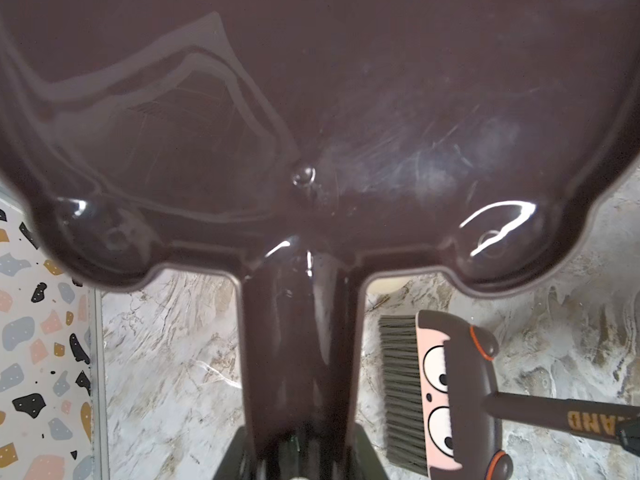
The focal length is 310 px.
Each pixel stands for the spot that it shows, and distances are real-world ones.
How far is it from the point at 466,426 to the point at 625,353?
217mm

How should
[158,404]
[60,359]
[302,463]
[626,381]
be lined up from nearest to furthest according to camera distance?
[302,463] → [626,381] → [158,404] → [60,359]

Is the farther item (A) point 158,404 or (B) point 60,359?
(B) point 60,359

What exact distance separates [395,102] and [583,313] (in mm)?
425

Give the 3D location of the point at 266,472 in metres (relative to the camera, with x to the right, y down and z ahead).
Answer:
(-0.013, 0.051, 0.069)

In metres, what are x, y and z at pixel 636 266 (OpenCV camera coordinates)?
(0.363, 0.030, 0.389)

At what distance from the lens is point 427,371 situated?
30.8 centimetres

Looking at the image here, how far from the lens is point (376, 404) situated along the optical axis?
364 mm

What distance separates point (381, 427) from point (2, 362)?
1.657ft

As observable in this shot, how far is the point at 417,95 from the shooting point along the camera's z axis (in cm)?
7.5

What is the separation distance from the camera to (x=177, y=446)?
379 millimetres

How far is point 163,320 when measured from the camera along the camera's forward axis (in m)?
0.467

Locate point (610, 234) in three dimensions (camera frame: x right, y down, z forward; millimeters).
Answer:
(351, -4, 411)

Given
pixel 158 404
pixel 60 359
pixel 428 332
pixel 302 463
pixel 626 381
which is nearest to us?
pixel 302 463

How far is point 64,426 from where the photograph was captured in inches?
16.38

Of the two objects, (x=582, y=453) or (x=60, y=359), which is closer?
(x=582, y=453)

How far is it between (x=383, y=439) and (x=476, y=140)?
1.170ft

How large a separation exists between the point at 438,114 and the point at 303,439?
0.258ft

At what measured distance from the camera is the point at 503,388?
35.2 cm

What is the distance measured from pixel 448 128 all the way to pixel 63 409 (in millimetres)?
608

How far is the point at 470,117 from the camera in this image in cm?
7.7

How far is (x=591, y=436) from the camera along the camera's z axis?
210 millimetres
